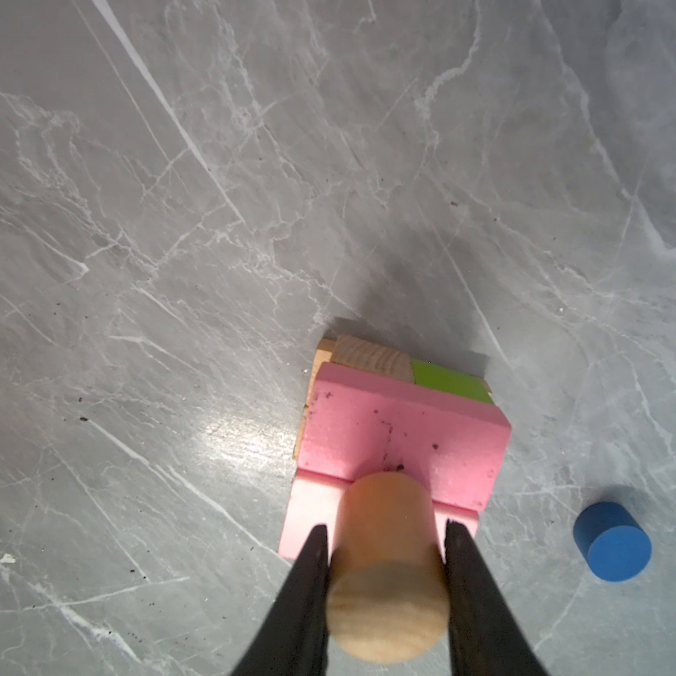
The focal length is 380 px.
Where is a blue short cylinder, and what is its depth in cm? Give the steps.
Position in the image: (613, 543)
Opposite edges: (586, 562), (636, 521)
Span in pixels = √((636 − 586)² + (562 − 521)²) = 65 px
Real span ≈ 2.9 cm
Depth = focal length × real span / span in pixels = 380 × 2.9 / 65 = 17.0 cm
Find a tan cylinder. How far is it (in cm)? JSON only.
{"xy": [388, 604], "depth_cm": 8.1}
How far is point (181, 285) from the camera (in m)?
0.161
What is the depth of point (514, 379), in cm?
17.2
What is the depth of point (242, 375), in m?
0.171
